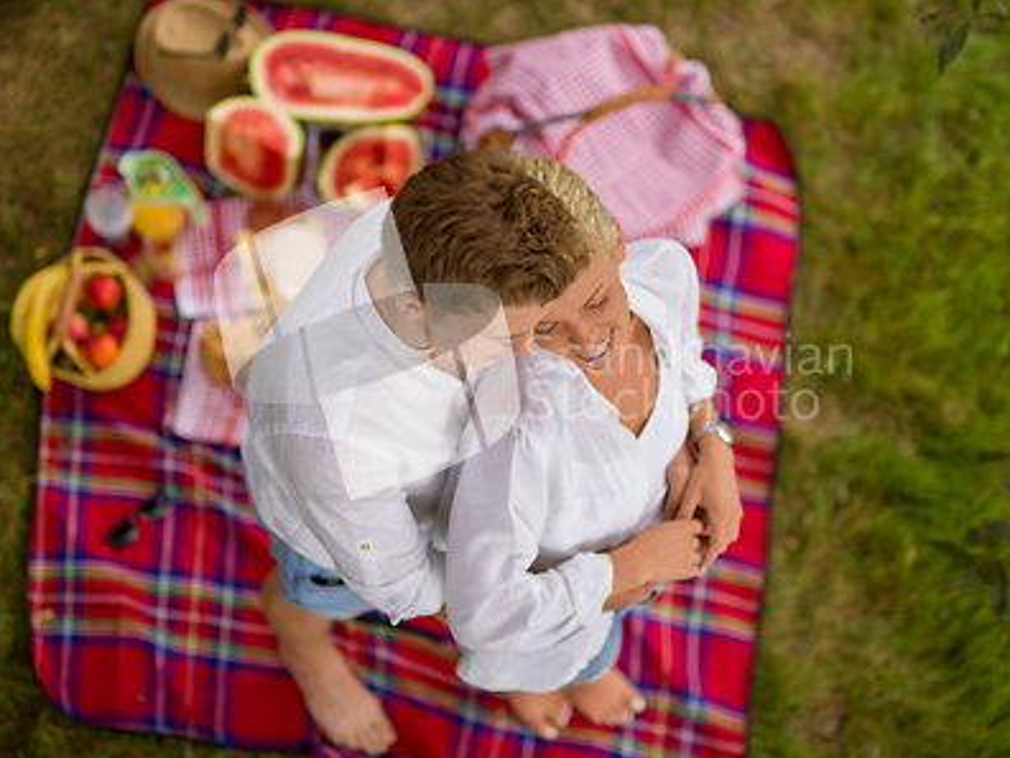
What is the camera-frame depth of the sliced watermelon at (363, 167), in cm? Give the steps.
Edges: (318, 169), (423, 159)
True size across the line of sight ≈ 37.1 cm
Apparent size = sqrt((423 - 318)^2 + (169 - 159)^2) = 105 px
Focal length ≈ 900 px
Distance = focal length * true size / apparent size = 900 * 37.1 / 105 = 318.0 cm
